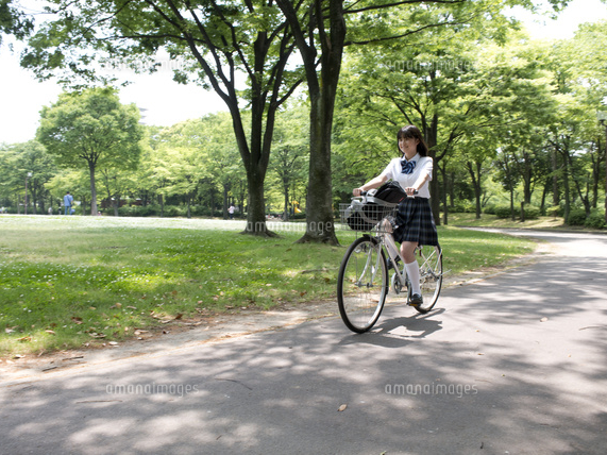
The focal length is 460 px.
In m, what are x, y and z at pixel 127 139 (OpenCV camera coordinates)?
(-16.38, -8.13, 41.98)

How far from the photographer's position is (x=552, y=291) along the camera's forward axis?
7082mm

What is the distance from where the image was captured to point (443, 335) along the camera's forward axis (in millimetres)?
4653

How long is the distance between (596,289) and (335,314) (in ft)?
14.2

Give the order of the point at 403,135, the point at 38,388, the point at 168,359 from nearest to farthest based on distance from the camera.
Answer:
1. the point at 38,388
2. the point at 168,359
3. the point at 403,135

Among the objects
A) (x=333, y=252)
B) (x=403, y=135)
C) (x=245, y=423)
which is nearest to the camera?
(x=245, y=423)

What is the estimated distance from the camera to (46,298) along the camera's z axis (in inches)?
226

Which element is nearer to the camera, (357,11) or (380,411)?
(380,411)

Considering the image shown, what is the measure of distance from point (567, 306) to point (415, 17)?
11387 millimetres

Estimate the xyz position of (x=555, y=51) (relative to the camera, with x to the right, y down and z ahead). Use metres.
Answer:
(15.30, -10.70, 28.22)

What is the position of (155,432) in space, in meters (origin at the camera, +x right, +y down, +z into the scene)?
(-0.86, 1.20, 2.65)

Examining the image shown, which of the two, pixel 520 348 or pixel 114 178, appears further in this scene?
pixel 114 178

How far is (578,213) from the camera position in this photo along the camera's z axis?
3298 centimetres

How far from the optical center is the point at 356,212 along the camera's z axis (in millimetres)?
4680

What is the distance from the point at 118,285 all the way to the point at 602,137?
35.8 metres

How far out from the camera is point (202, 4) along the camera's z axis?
13.6 meters

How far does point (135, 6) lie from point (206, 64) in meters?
2.71

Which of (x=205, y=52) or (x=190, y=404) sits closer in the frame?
(x=190, y=404)

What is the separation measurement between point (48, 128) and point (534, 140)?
37198mm

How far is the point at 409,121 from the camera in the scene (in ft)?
78.0

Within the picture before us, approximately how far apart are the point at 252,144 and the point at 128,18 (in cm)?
546

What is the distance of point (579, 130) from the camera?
105ft

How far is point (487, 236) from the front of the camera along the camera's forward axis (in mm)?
20873
